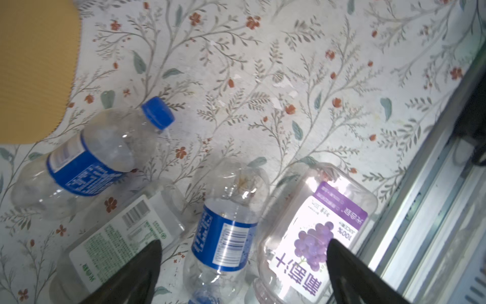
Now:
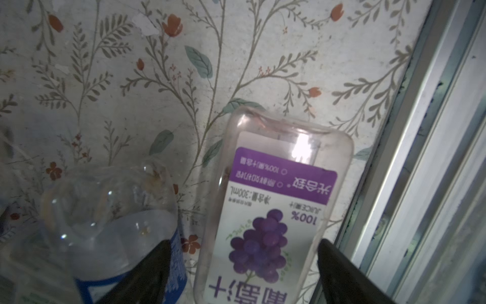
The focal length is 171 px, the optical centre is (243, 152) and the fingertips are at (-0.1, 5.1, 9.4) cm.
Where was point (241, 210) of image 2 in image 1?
[312, 215]
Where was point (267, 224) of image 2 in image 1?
[323, 229]
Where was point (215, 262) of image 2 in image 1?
[284, 242]
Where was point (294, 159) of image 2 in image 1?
[348, 198]
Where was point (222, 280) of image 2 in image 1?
[285, 256]
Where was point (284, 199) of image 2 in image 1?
[337, 218]
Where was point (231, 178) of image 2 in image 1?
[313, 195]
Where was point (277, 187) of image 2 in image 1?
[336, 209]
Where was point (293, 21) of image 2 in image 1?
[350, 132]
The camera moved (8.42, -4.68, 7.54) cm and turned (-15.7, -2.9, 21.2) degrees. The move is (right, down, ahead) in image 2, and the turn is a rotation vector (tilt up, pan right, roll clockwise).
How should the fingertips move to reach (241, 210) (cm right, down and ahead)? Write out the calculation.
In image 1: (312, 215)
Lens distortion: small
With the camera's turn undone = (312, 215) rotated by (15.7, 2.9, -21.2) degrees = (329, 138)
Shift in x = 329 - 241 = 88 px
Pixels from centre = 329 - 243 = 86 px
Depth = (focal length · move right - pixels from centre · move ahead) / shift = (171 · 8.42 - 86 · 7.54) / 88 = (1439.82 - 648.44) / 88 = 791.38 / 88 = 9.0 cm
Right of the camera ≈ -0.1 cm
Down from the camera ≈ 2.9 cm
Offset = (right, down, depth) - fingertips = (-0.1, 2.9, 9.0) - (-0.1, 5.1, 9.4) = (0.0, -2.2, -0.4) cm
Between the fingers? no
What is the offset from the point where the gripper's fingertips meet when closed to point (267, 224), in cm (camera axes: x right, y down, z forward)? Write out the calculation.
In image 1: (323, 229)
Lens distortion: small
With the camera's turn undone = (323, 229) rotated by (15.7, 2.9, -21.2) degrees = (342, 146)
Shift in y = 146 - 224 = -78 px
Pixels from centre = 146 - 152 = -6 px
Depth = (focal length · move down - pixels from centre · move ahead) / shift = (171 · (-4.68) - (-6) · 7.54) / (-78) = (-800.28 - (-45.24)) / (-78) = -755.04 / (-78) = 9.7 cm
Right of the camera ≈ 1.4 cm
Down from the camera ≈ 3.8 cm
Offset = (right, down, depth) - fingertips = (1.4, 3.8, 9.7) - (-0.1, 5.1, 9.4) = (1.5, -1.3, 0.3) cm
Between the fingers? maybe
